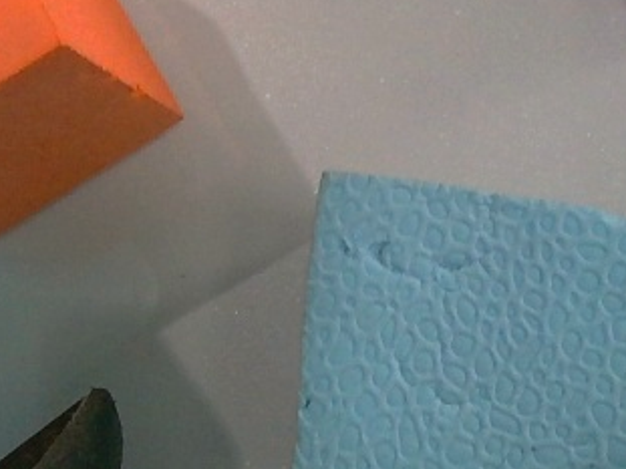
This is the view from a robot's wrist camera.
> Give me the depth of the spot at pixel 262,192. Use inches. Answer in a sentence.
The distance between the lens and the spot at pixel 262,192 is 7.4 inches.
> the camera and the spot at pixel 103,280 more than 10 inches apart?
no
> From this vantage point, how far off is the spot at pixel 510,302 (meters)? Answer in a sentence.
The camera sees the spot at pixel 510,302 at a depth of 0.113 meters.
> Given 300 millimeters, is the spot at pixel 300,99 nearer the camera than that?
yes
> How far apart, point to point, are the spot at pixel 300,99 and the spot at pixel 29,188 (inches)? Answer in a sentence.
The Euclidean distance from the spot at pixel 300,99 to the spot at pixel 29,188 measures 2.5 inches.
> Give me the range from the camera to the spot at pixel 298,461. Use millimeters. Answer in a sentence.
The spot at pixel 298,461 has a depth from the camera of 114 millimeters.
